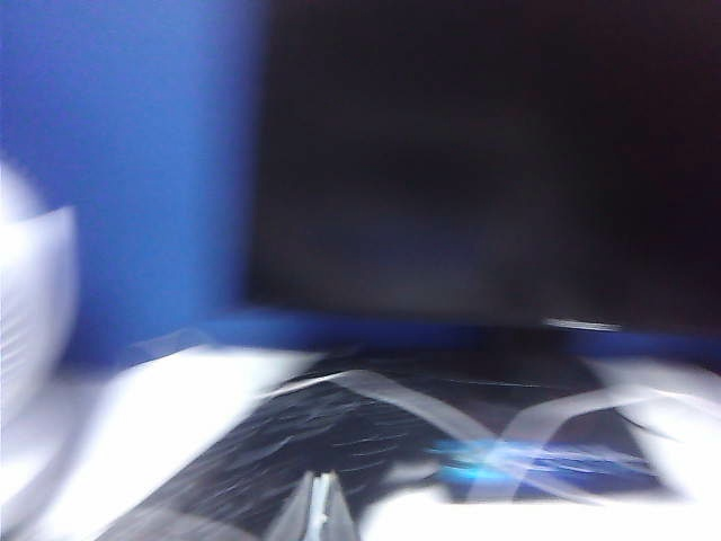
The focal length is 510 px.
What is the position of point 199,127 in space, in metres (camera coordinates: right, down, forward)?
(-0.146, -0.124, 0.442)

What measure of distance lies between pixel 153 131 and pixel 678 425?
0.596 metres

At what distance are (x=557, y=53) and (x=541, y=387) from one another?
35.3 cm

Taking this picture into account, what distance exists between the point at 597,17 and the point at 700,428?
44.4cm

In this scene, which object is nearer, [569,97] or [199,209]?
[569,97]

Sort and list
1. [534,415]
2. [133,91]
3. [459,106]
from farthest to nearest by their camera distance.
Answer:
1. [534,415]
2. [133,91]
3. [459,106]

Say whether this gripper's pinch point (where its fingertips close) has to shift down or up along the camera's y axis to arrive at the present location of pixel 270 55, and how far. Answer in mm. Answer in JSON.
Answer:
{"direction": "up", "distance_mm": 176}

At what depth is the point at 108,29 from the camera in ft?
1.301

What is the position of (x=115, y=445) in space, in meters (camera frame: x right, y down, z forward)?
(-0.220, 0.150, 0.445)

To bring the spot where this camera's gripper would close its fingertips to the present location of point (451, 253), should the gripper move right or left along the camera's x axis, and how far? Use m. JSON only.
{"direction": "right", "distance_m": 0.074}

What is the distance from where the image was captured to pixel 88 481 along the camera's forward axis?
41.2 centimetres

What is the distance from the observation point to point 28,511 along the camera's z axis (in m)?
0.388

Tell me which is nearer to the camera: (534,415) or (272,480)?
(272,480)

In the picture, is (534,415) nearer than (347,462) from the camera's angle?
No

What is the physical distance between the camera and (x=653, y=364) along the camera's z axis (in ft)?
2.098

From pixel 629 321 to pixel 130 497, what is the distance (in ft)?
1.445

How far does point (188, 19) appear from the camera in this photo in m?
0.398

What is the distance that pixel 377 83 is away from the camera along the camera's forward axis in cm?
33.9

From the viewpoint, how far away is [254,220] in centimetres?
37.8

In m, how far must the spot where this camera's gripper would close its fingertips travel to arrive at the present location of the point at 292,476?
0.332

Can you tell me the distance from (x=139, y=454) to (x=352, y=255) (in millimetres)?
252

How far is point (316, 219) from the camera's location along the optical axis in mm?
381

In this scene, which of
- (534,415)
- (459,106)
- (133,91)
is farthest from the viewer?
(534,415)

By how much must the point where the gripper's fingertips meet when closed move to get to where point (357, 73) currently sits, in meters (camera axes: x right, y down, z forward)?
(0.001, -0.167, 0.240)

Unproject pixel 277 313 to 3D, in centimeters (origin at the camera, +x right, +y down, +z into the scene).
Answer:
(-7.6, 3.5, 41.9)

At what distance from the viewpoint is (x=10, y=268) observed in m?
0.396

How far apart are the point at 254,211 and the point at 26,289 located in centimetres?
20.7
